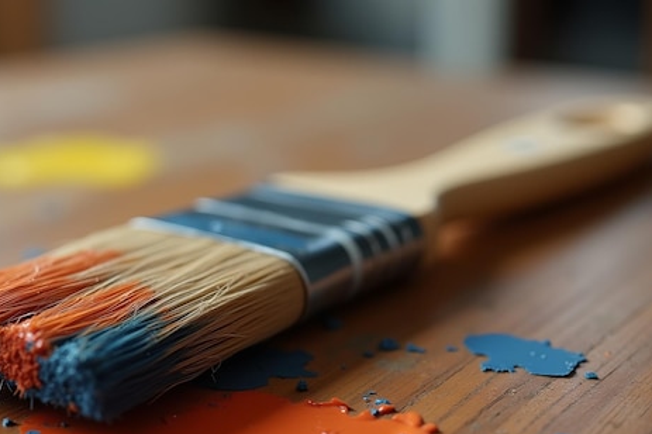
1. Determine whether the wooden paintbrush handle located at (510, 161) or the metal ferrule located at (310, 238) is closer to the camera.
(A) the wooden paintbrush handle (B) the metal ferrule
B
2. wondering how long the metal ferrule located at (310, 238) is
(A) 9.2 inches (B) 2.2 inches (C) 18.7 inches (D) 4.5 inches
B
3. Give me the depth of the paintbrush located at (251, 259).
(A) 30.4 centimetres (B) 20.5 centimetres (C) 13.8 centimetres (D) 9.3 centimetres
A
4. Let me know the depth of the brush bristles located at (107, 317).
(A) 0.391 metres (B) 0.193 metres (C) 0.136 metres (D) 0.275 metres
D
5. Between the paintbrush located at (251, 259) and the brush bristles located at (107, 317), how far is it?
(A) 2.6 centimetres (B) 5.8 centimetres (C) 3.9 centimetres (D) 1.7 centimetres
C
